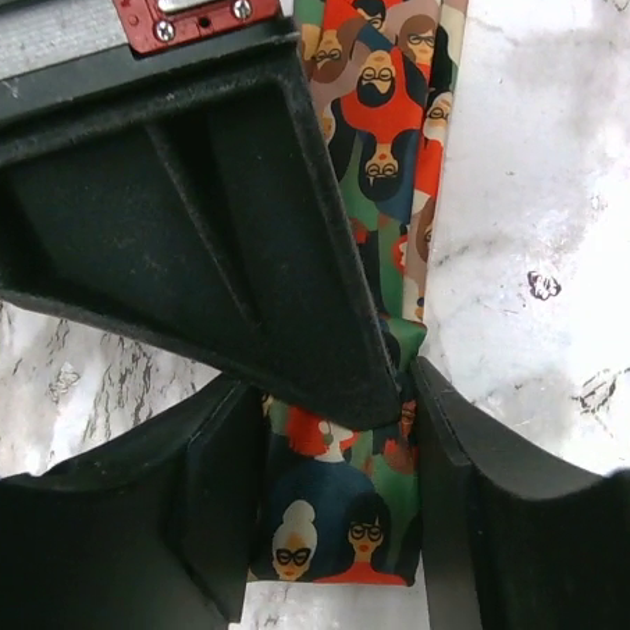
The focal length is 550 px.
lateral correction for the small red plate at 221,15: left
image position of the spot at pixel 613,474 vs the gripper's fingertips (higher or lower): lower
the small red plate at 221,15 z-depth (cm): 7.0
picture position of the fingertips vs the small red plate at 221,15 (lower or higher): lower
